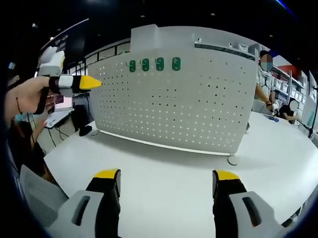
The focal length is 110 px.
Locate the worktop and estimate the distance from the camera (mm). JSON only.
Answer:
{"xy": [163, 188], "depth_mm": 254}

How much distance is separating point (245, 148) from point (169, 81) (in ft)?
1.507

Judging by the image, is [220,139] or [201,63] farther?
[220,139]

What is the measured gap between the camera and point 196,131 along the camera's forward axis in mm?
359

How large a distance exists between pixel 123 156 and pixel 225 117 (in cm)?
39.4

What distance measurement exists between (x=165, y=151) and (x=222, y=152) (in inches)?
9.14

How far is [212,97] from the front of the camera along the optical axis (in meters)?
0.297

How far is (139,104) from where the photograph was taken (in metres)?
0.377

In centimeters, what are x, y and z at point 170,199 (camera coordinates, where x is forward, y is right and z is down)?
(22.0, 1.2, 20.4)

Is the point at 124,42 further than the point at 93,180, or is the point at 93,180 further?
the point at 124,42

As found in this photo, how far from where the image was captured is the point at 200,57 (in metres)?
0.256

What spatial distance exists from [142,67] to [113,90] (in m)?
0.160

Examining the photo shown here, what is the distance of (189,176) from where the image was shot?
29.1cm

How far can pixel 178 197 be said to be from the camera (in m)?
0.227

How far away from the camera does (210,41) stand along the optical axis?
191.1 cm

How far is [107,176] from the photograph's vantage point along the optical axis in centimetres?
8.2

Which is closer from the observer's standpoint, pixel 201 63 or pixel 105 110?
pixel 201 63

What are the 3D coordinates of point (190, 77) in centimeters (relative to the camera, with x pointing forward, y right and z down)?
(29.0, 7.6, -13.5)
